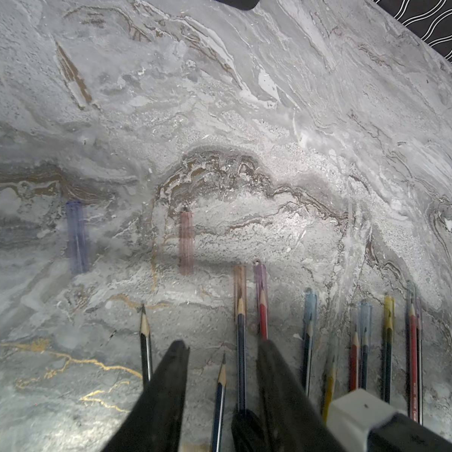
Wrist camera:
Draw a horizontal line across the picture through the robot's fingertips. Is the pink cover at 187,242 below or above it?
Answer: above
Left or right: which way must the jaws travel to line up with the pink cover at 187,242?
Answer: left
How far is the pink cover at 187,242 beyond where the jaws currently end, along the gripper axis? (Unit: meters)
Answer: ~0.112 m
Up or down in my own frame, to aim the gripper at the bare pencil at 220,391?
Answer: down
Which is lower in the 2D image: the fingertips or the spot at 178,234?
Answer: the fingertips
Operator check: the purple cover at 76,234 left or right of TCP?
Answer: left
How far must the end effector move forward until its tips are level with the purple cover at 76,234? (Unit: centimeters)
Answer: ~8.7 cm
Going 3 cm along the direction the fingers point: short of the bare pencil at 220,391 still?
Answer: yep
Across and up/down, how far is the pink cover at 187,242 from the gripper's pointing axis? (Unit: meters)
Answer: 0.031 m to the left, 0.025 m down
